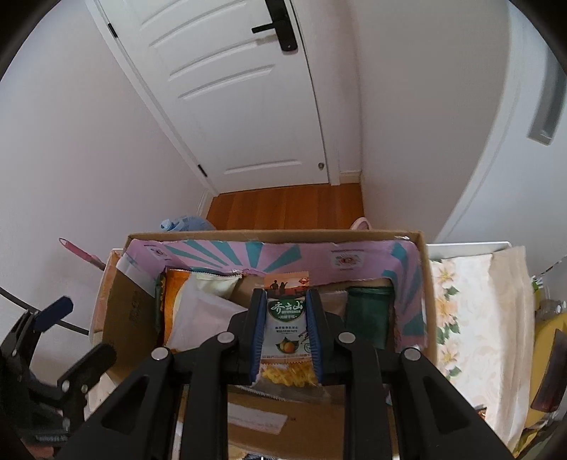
distance from pixel (296, 378) to the box near (117, 318)?
Options: 0.215 m | 0.126 m | 0.074 m
0.215 m
How much more depth does pixel (369, 325) have than pixel (300, 318)?
Options: 0.181 m | 0.085 m | 0.040 m
0.085 m
how about the box near (117, 318), is it farther than 0.12 m from the camera
Options: No | Yes
Yes
does pixel (150, 292) sit closer to the lens than pixel (459, 202) does
Options: Yes | No
No
need distance pixel (300, 318) to pixel (369, 325)
Options: 0.061 m | 0.244 m | 0.122 m
0.122 m
From the camera, how far is pixel (296, 378)?
Options: 0.101 m | 0.181 m
0.181 m
